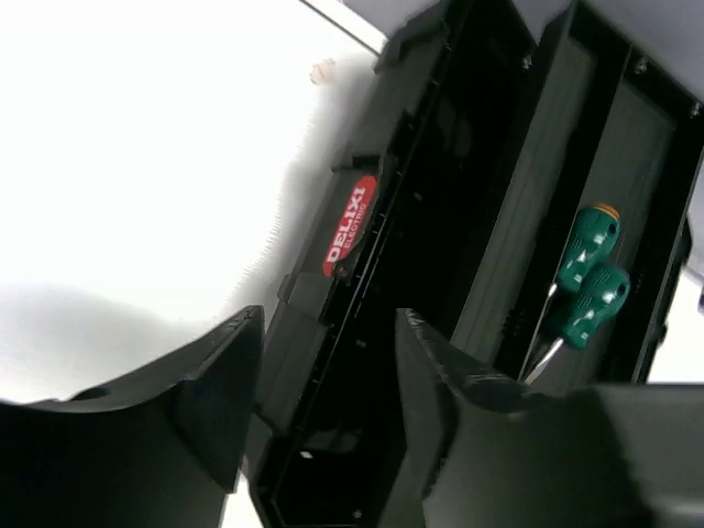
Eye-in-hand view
From which side should air be blown at the black plastic toolbox at (487, 134) to move it away from the photo's middle, left or right?
a: right
b: left
Answer: b
Would turning the camera right reduce the error in centring the black plastic toolbox at (487, 134)?
a: yes
b: no
Answer: a
